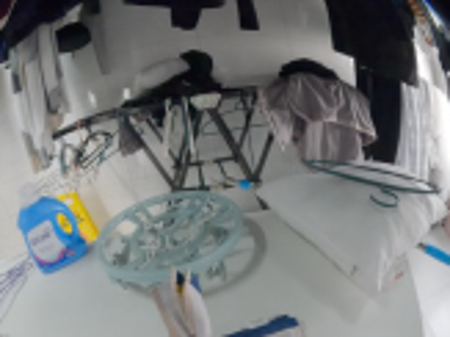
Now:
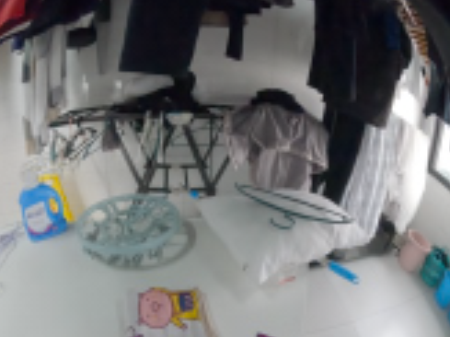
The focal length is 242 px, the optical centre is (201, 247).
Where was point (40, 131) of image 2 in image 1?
[43, 142]
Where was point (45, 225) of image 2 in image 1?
[57, 250]
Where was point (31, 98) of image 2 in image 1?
[27, 107]
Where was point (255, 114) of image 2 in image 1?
[290, 85]
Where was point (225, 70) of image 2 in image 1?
[241, 49]
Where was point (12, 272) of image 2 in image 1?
[21, 318]
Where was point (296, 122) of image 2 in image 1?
[336, 89]
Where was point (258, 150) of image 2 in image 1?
[303, 125]
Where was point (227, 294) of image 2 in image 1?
[333, 314]
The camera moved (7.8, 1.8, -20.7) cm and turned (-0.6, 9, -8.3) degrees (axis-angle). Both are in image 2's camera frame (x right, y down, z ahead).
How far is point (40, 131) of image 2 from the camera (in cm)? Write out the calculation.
Match in image 1: (43, 142)
Lens distortion: too large to triangulate
Depth: about 86.6 cm
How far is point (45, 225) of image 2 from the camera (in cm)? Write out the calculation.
Match in image 1: (57, 250)
Lens distortion: too large to triangulate
Depth: about 67.6 cm
